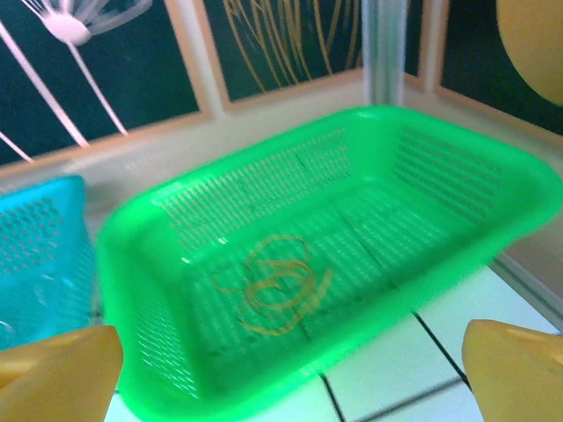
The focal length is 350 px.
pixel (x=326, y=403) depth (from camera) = 26.8 centimetres.
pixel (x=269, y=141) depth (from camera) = 41.0 centimetres.
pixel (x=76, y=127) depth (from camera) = 45.2 centimetres.
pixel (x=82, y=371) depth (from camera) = 7.8 centimetres.
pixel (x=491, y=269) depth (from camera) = 33.9 centimetres.
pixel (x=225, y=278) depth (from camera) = 38.1 centimetres.
